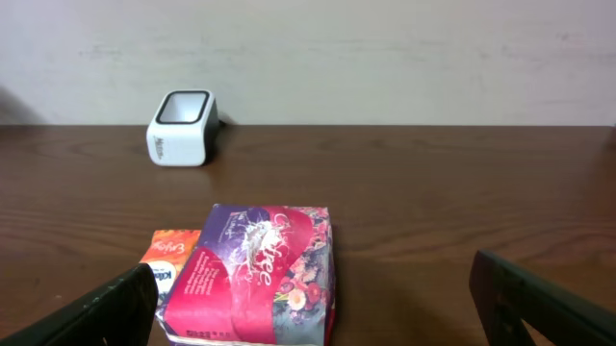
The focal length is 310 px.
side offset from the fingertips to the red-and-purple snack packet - left: 38 millimeters
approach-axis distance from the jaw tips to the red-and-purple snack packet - 90 millimeters
